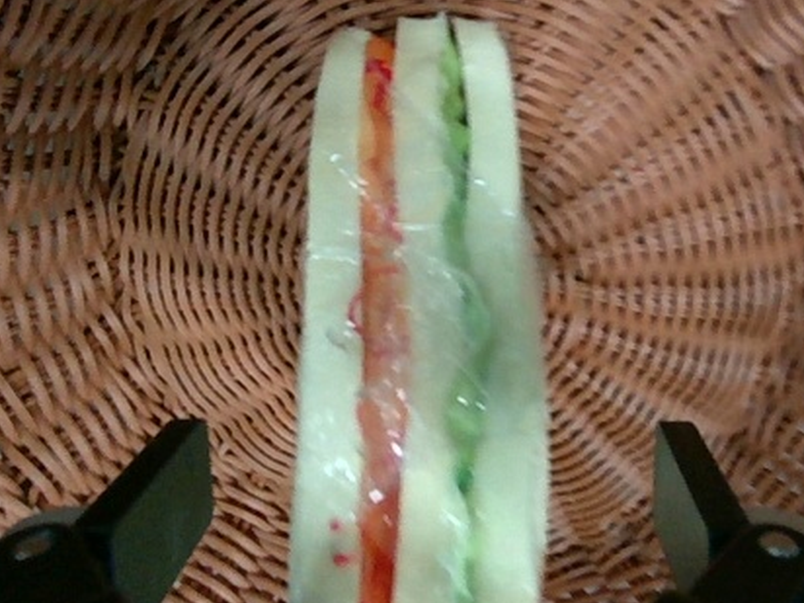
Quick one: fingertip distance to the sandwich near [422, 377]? Around 20 mm, I'd say.
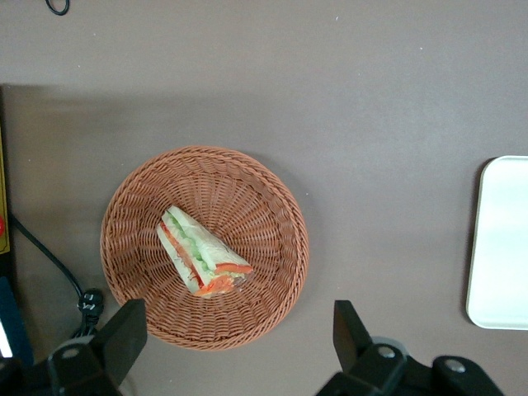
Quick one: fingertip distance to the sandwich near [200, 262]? Around 226 mm, I'd say.
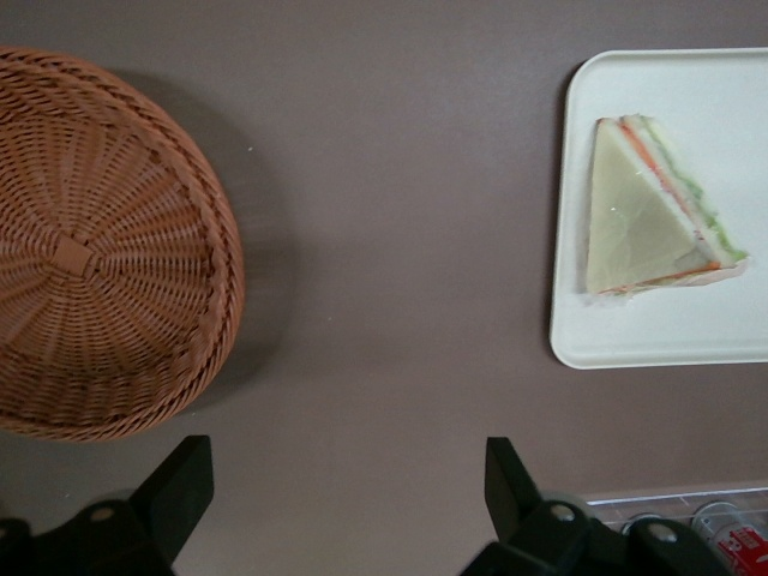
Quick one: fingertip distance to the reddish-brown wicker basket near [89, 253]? Around 322 mm, I'd say.
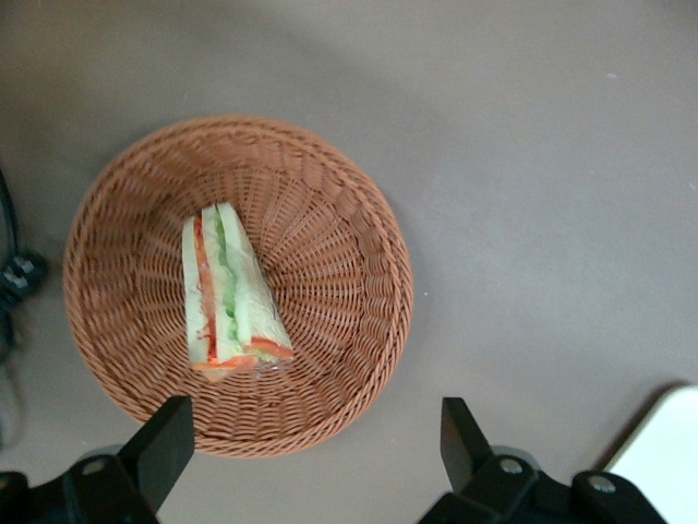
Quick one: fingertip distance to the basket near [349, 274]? Around 228 mm, I'd say.
